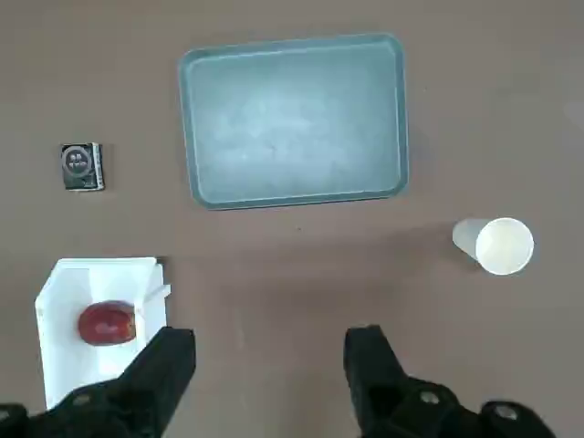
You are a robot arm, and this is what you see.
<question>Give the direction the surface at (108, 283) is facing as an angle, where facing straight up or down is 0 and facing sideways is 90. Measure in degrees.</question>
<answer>Approx. 1°</answer>
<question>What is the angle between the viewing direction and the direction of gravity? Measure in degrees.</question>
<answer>Approx. 7°</answer>
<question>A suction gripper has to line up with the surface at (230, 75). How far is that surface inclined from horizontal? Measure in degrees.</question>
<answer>Approx. 0°</answer>
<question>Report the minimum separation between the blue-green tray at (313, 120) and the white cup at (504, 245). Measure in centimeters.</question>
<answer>Approx. 9.9 centimetres</answer>
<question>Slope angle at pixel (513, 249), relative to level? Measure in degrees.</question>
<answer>Approx. 16°</answer>
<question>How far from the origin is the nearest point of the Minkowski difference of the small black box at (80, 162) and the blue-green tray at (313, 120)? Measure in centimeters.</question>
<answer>Approx. 13.5 centimetres</answer>
